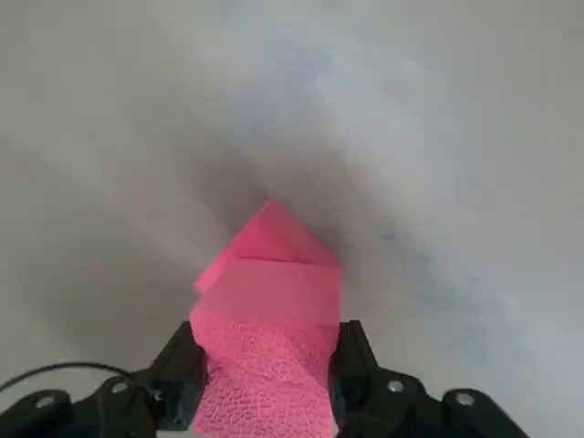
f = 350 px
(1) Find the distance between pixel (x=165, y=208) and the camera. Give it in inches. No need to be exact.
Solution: Roughly 10 inches from the viewpoint.
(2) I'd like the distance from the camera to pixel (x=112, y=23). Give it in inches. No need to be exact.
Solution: The depth is 9 inches.
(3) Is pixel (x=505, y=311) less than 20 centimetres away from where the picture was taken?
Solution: No
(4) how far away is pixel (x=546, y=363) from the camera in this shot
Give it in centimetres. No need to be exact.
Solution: It's about 27 centimetres away.
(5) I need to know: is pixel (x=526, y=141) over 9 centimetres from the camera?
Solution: Yes
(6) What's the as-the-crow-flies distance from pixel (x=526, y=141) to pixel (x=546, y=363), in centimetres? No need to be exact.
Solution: Straight line: 17 centimetres.
